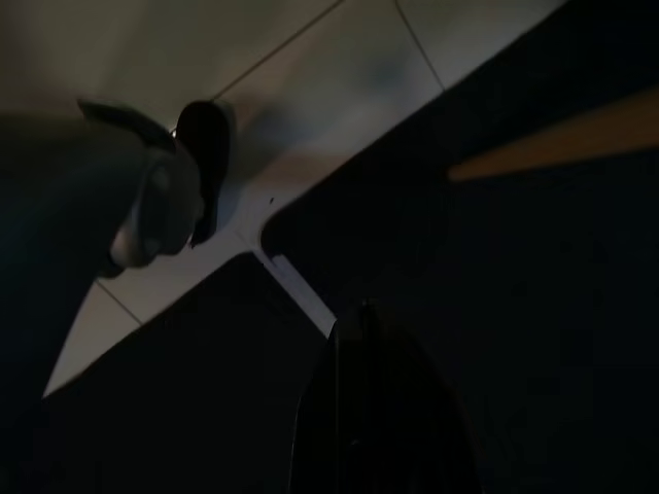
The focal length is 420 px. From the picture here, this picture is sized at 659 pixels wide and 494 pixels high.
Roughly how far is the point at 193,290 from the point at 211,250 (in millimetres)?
70

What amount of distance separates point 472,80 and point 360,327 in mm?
606

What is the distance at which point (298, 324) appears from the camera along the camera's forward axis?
2.154 feet

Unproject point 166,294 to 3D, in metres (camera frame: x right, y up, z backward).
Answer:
(-0.249, -0.080, -0.635)

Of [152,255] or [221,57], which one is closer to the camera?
[152,255]

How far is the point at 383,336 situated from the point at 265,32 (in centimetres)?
56.3

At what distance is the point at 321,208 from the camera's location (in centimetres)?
62.4

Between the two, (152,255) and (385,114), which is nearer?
(152,255)

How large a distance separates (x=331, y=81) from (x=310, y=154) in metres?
0.105

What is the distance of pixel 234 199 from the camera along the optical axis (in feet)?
1.998

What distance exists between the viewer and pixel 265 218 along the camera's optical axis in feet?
2.034

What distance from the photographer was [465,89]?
60.7cm

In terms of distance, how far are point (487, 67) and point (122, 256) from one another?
22.07 inches

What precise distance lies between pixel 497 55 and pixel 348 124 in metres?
0.239

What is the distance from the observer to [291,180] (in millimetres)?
611

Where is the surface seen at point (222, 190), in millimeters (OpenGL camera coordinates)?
(-155, 75, -607)

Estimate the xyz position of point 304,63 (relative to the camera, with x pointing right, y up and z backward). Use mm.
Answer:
(-35, 248, -576)

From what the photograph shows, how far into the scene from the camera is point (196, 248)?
0.621 meters

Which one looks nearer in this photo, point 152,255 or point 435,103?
point 152,255

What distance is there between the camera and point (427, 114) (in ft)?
2.003

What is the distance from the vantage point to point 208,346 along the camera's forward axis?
655mm
